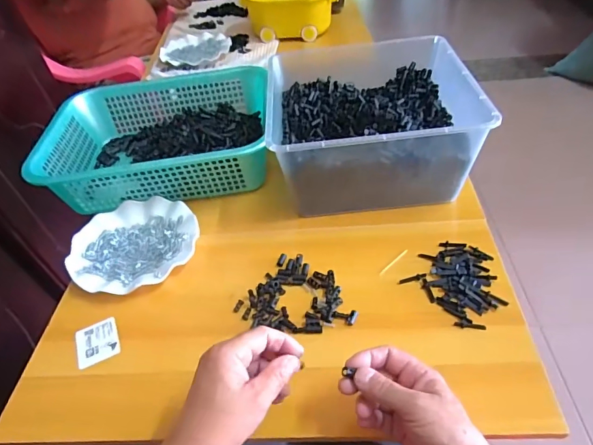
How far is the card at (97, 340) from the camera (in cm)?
51.3
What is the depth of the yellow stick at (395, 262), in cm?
55.1
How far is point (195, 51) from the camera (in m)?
1.086
